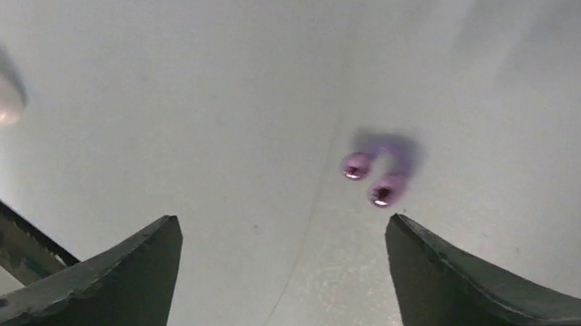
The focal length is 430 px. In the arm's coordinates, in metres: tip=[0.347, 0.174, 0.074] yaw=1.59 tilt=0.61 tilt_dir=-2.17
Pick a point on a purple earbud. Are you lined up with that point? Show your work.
Purple earbud: pixel (386, 191)
Going straight down, the gripper lands at: (354, 146)
Error right in the image ≈ 0.019 m
Error up in the image ≈ -0.015 m
Image right, in the arm's axes = (cos(yaw), sin(yaw)) = (cos(1.59), sin(1.59)) = (-0.019, 1.000)
Image up, in the arm's axes = (-sin(yaw), cos(yaw)) = (-1.000, -0.019)
Move = error right × image right + error up × image up = 0.019 × (-0.019, 1.000) + (-0.015) × (-1.000, -0.019) = (0.015, 0.019) m
Target = tip + move = (0.347, 0.174) + (0.015, 0.019) = (0.362, 0.193) m
Length of the move = √(0.015² + 0.019²) = 0.024 m
Lined up (within 0.02 m)? 0.024 ≥ 0.02, so no
